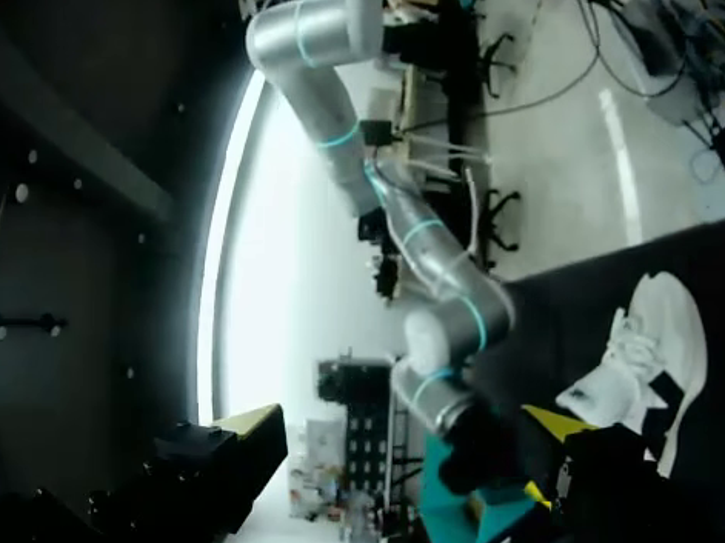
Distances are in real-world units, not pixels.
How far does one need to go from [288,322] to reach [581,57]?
127.48 inches

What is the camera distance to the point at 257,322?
10.371ft

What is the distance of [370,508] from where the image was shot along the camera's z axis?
2685 mm

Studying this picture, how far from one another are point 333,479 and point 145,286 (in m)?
2.752

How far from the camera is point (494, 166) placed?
2513mm

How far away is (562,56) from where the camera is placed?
1416 mm

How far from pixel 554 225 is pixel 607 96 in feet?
2.728

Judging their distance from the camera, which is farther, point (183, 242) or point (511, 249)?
point (183, 242)

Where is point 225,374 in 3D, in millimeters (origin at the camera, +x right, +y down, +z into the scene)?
(-1463, 1047, 3081)

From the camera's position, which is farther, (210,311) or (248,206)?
(248,206)

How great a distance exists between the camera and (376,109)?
352.5 cm

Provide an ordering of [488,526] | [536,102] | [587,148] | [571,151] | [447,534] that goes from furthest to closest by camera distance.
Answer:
[536,102]
[571,151]
[587,148]
[447,534]
[488,526]

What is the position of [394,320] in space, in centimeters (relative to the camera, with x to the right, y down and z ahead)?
(31.5, 48.6, 316.9)

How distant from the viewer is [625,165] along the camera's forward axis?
1030 mm

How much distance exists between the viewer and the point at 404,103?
324.0 cm

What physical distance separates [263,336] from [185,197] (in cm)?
167.8

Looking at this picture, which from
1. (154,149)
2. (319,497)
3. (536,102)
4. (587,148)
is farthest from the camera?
(319,497)

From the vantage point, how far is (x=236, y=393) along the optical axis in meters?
3.053

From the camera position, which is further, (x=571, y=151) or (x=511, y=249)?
(x=511, y=249)

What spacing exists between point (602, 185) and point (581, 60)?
2.660ft

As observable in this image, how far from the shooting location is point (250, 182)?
338.6 centimetres

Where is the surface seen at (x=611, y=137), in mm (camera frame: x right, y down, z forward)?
(1146, -668, 1108)

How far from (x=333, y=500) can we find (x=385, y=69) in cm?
517.0
